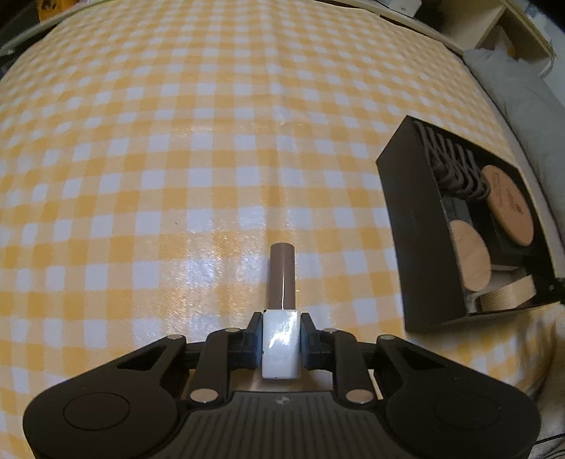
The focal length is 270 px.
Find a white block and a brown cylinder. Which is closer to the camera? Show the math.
White block: at (281, 347), depth: about 13.0 cm
Brown cylinder: at (282, 277), depth: about 15.1 cm
Comparison: 13.0 < 15.1
Answer: white block
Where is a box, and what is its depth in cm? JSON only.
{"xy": [417, 226], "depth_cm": 18.5}
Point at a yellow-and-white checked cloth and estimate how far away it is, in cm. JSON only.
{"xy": [176, 159], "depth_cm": 19.2}
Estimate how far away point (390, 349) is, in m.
0.086
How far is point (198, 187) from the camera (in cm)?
18.9
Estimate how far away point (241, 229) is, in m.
0.186
